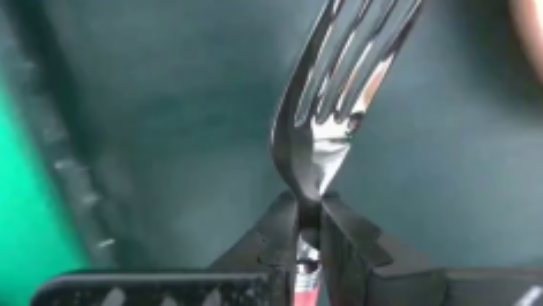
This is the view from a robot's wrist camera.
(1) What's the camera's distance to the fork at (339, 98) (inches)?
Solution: 4.1 inches
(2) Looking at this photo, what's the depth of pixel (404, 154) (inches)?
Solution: 7.7 inches
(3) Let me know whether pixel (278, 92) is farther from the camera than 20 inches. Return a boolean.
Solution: false
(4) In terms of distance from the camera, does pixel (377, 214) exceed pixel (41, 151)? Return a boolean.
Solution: true
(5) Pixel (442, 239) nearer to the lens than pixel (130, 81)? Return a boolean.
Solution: false
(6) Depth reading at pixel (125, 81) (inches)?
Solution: 6.5 inches
